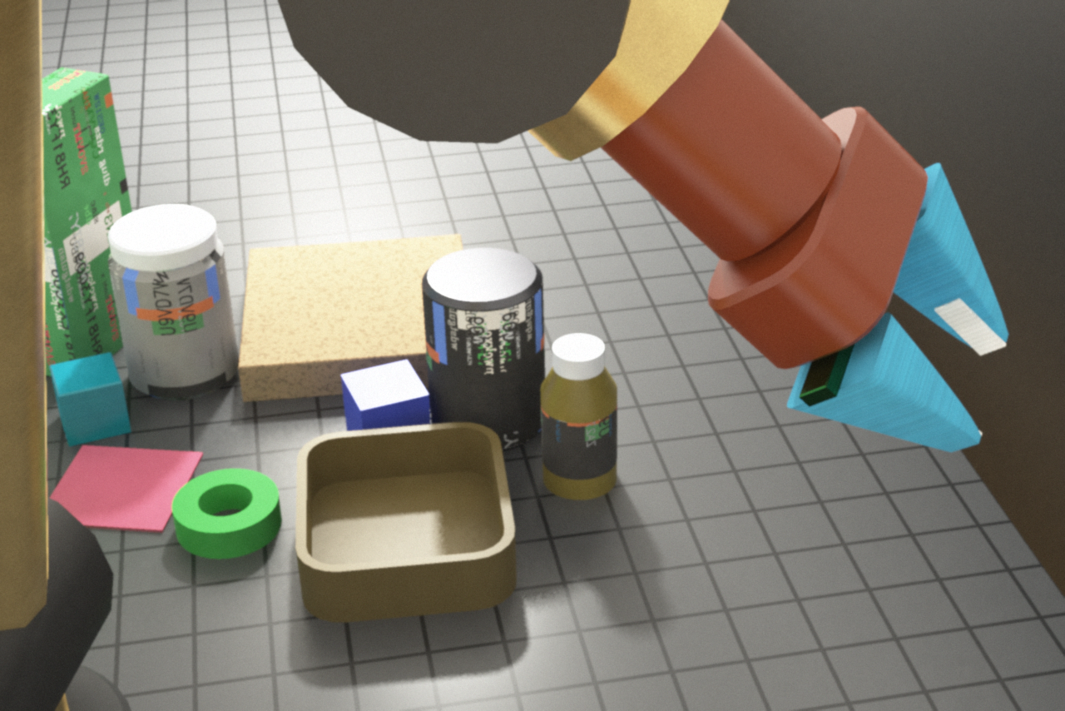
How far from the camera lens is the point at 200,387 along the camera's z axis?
1082mm

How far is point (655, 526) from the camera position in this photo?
0.963 m

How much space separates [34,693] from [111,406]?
360 millimetres

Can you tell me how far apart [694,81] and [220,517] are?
529mm

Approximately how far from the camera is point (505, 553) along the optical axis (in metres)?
0.895

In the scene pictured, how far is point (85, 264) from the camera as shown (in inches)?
42.92

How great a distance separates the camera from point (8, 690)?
2.256 feet

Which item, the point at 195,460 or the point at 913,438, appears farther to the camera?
the point at 195,460

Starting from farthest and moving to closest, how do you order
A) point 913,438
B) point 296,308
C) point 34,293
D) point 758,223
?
point 296,308 > point 34,293 > point 913,438 > point 758,223

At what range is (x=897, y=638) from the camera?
0.876 m

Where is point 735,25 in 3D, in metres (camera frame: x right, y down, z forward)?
(0.213, -0.345, 1.721)

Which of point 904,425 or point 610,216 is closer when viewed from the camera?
point 904,425

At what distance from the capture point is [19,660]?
0.698 m

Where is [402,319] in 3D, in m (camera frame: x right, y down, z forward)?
(-0.088, -0.025, 1.117)

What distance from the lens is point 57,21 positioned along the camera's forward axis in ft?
5.584

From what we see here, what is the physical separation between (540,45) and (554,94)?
0.60 inches

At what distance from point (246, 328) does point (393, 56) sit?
65.7cm
